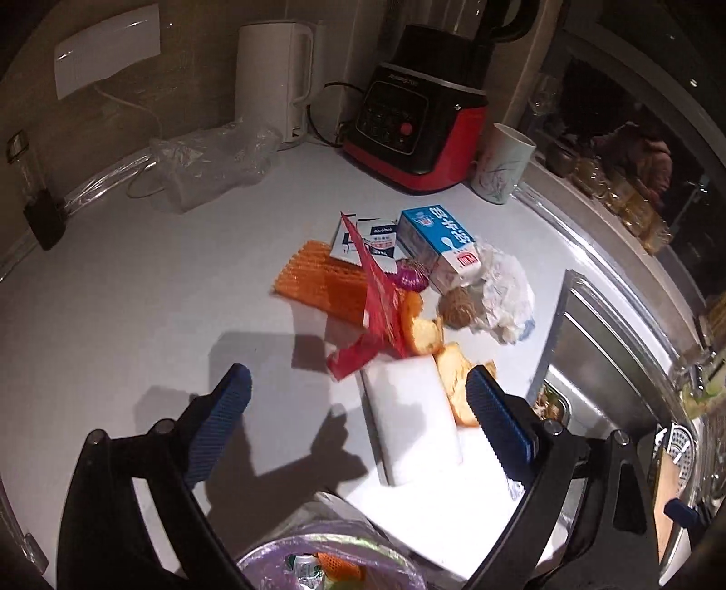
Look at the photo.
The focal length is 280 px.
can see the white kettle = Yep
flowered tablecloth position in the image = Not found
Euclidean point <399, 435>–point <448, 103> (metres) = 0.406
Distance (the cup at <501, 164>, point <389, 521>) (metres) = 0.512
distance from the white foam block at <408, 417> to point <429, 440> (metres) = 0.026
